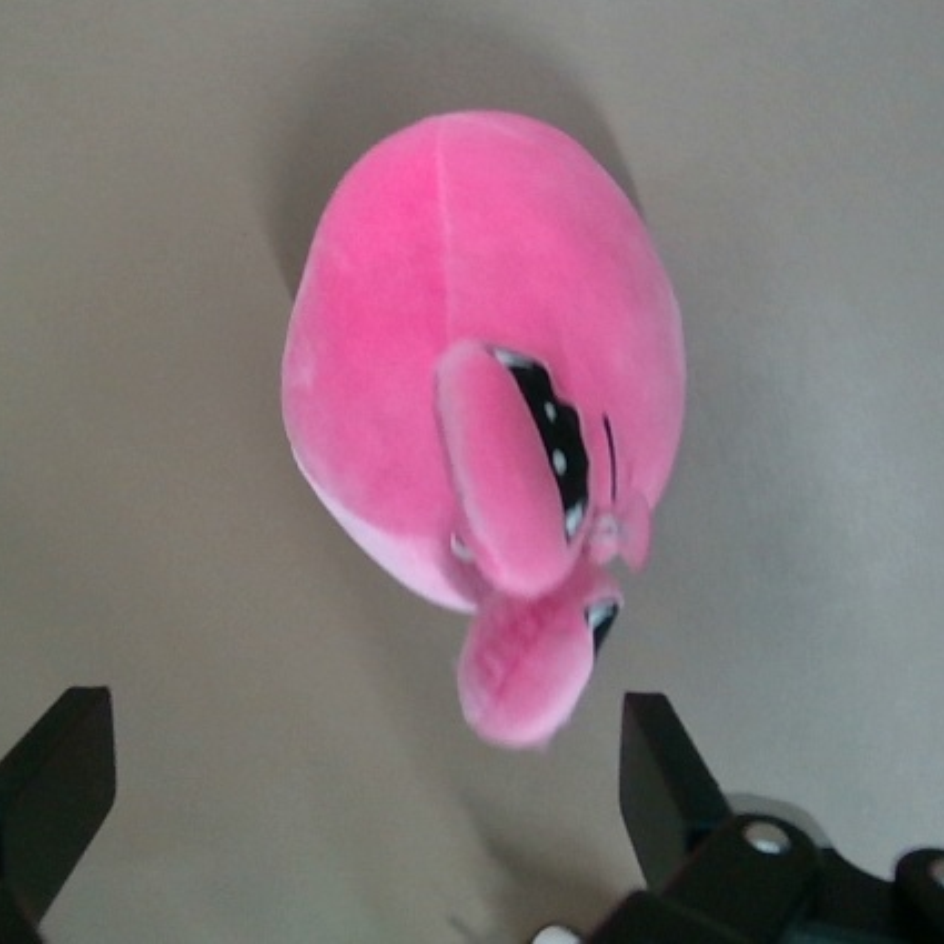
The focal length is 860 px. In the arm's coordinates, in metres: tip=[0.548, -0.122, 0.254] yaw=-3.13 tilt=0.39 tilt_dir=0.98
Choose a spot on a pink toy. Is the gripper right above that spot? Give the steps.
Pink toy: pixel (472, 356)
Going straight down, the gripper lands at: (458, 511)
Error right in the picture ≈ 0.008 m
Error up in the picture ≈ 0.055 m
Picture right, in the arm's axes = (cos(yaw), sin(yaw)) = (cos(-3.13), sin(-3.13)) = (-1.000, -0.012)
Picture up, in the arm's axes = (-sin(yaw), cos(yaw)) = (0.012, -1.000)
Move = error right × picture right + error up × picture up = 0.008 × (-1.000, -0.012) + 0.055 × (0.012, -1.000) = (-0.007, -0.055) m
New position = tip + move = (0.548, -0.122) + (-0.007, -0.055) = (0.541, -0.177) m
Distance to move = √((-0.007)² + (-0.055)²) = 0.055 m
Lined up (within 0.02 m)? 0.055 ≥ 0.02, so no
